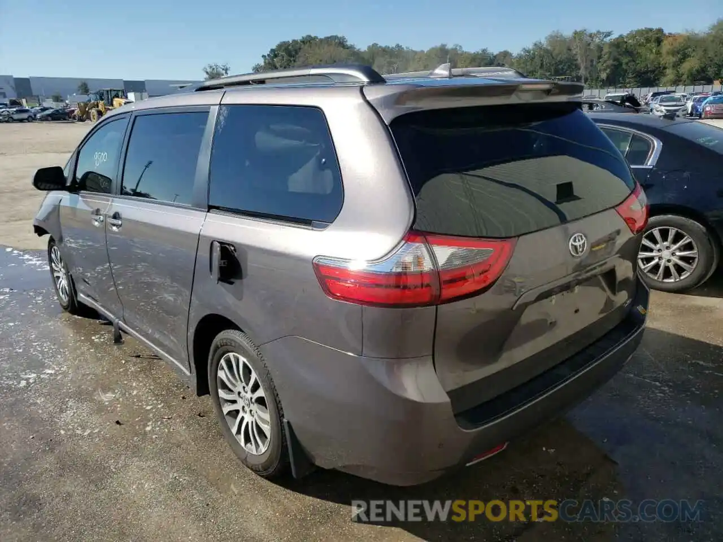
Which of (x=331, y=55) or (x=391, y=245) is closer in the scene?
(x=391, y=245)

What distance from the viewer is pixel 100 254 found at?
3902 mm

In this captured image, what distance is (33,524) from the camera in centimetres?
258

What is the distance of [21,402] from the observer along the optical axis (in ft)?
12.1

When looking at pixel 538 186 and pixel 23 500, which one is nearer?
pixel 538 186

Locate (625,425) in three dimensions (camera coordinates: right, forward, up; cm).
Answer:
(151, 318, -89)

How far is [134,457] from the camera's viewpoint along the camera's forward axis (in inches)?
120

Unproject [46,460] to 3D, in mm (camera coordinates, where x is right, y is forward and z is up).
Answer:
(-1740, 3057, -1045)

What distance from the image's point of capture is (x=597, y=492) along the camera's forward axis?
266 cm

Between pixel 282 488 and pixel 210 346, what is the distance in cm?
82

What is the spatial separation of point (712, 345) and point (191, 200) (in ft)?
12.6

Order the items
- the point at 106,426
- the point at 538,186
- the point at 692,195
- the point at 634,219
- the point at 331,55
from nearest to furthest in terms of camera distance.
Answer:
1. the point at 538,186
2. the point at 634,219
3. the point at 106,426
4. the point at 692,195
5. the point at 331,55

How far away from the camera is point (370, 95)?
7.03 ft

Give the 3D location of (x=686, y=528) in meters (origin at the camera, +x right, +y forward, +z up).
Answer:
(1.42, 2.42, -1.12)

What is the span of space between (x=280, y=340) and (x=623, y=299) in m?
1.73

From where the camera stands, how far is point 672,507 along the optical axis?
255 cm

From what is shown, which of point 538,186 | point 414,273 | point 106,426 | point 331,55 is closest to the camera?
point 414,273

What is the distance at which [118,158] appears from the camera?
3770mm

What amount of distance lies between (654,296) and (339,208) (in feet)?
13.9

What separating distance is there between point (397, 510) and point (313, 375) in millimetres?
926

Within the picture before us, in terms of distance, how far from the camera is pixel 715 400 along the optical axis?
3391 millimetres

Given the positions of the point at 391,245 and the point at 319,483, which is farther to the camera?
the point at 319,483

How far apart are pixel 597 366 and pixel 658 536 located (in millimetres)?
752
